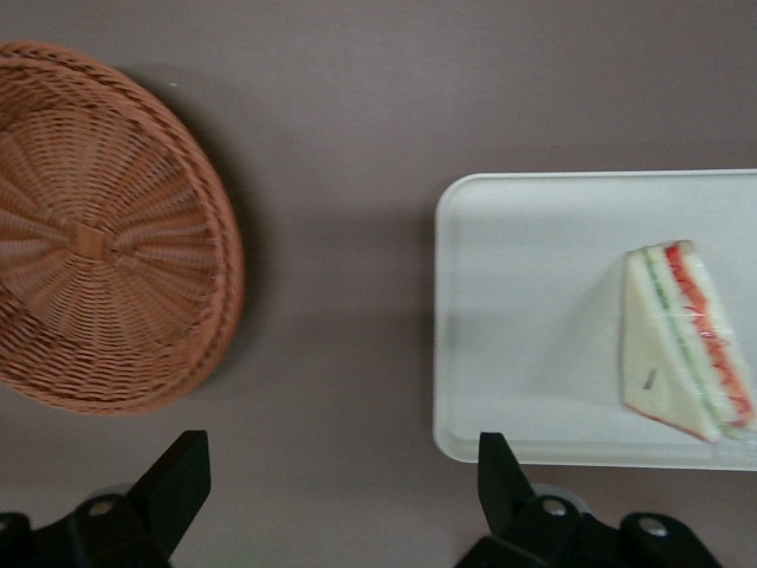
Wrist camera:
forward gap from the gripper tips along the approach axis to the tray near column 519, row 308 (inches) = 9
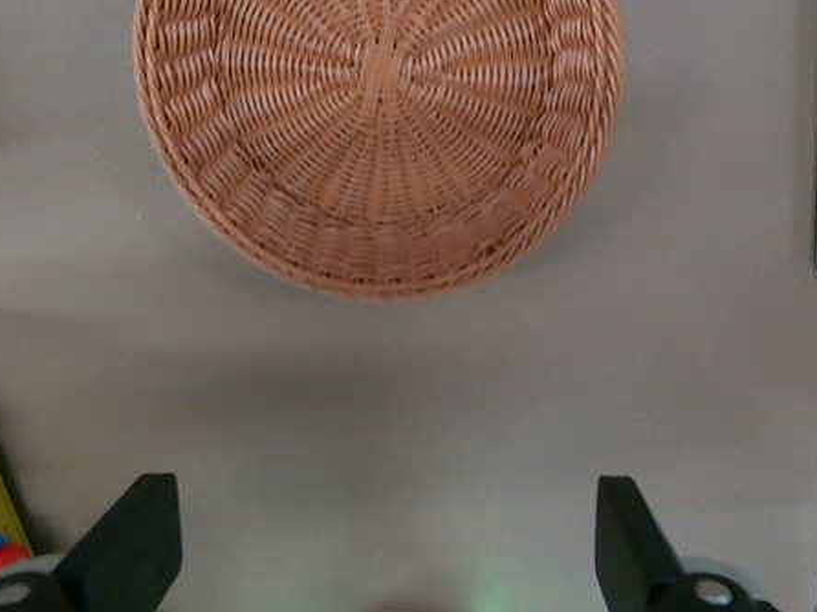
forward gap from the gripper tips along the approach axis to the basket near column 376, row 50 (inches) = 13
